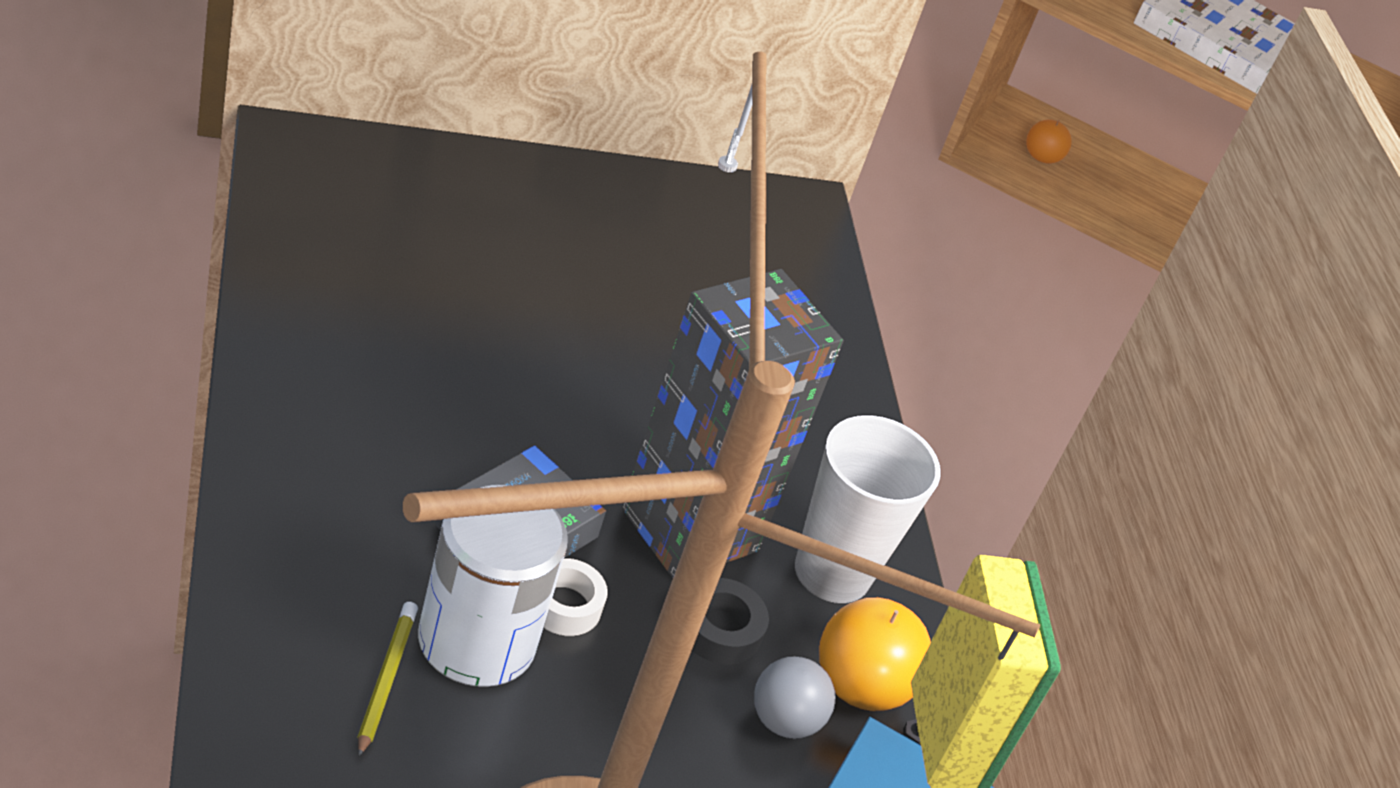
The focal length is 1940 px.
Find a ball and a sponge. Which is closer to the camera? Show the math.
Ball: at (794, 697), depth ≈ 118.4 cm
Sponge: at (980, 686), depth ≈ 88.0 cm
Comparison: 88.0 < 118.4
Answer: sponge
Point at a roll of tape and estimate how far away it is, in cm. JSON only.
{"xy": [733, 641], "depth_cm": 123.7}
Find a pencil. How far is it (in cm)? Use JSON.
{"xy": [386, 676], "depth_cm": 116.6}
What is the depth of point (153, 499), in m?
2.144
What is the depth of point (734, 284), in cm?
119.9
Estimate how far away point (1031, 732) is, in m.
1.970
